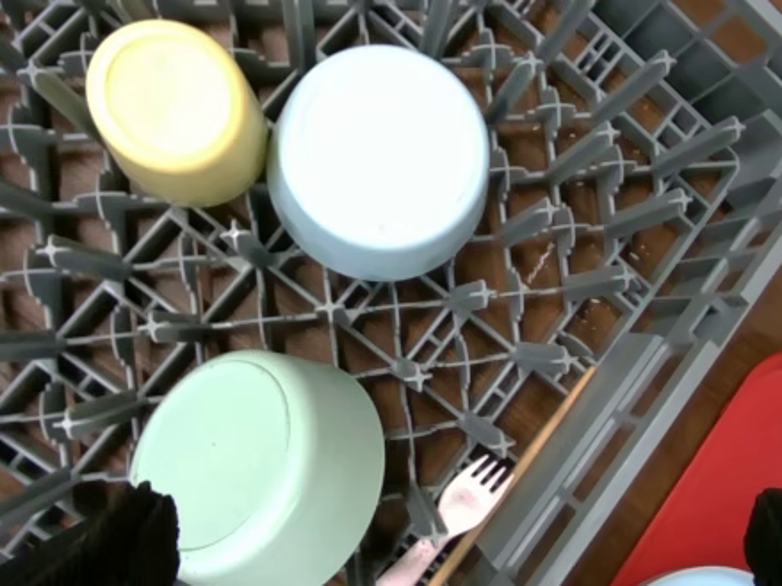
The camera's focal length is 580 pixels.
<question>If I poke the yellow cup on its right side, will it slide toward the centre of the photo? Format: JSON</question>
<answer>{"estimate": "no"}</answer>
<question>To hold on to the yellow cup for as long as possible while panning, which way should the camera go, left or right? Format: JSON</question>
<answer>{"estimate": "left"}</answer>
